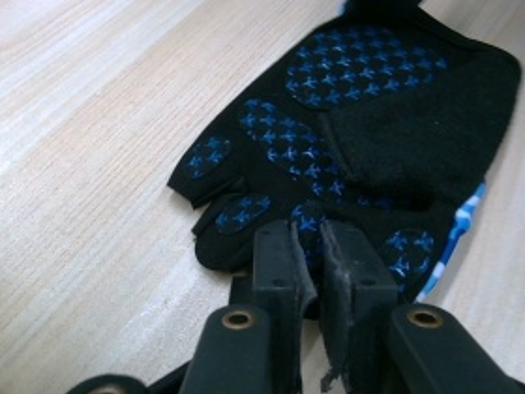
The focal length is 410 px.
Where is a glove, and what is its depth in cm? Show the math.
Position in the image: (355, 139)
Opposite edges: (237, 100), (457, 209)
Size in pixels = √((457 - 237)² + (209 - 100)²) = 246 px
Physical size ≈ 7.2 cm
Depth = focal length × physical size / size in pixels = 410 × 7.2 / 246 = 12.0 cm
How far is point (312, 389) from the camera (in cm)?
10.5
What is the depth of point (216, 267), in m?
0.106
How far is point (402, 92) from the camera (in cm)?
12.6
